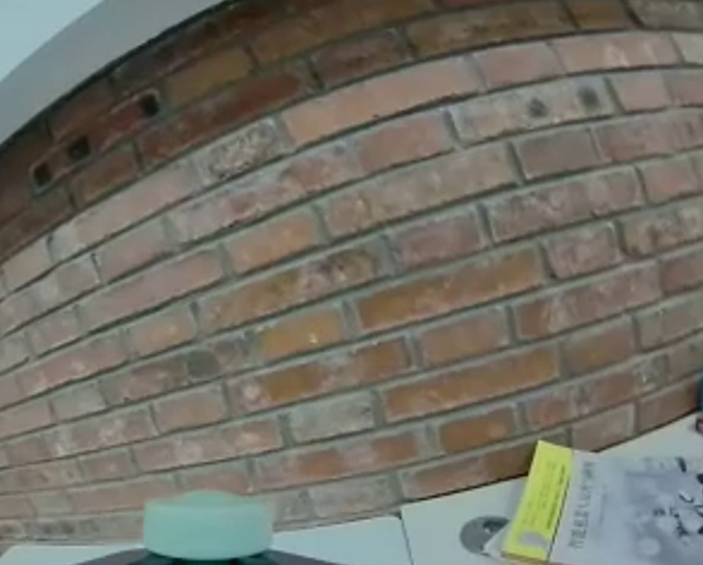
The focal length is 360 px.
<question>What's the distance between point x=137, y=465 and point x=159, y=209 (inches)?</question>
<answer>Close to 15.0 inches.</answer>
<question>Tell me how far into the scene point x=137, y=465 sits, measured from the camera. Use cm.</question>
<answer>Depth: 42.4 centimetres.</answer>
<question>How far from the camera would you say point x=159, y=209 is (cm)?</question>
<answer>That's 42.4 centimetres.</answer>
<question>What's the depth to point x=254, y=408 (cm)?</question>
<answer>Approximately 43.5 centimetres.</answer>
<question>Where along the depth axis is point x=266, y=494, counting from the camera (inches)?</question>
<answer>Its depth is about 17.2 inches.</answer>
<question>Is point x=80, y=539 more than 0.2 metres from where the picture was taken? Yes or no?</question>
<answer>yes</answer>
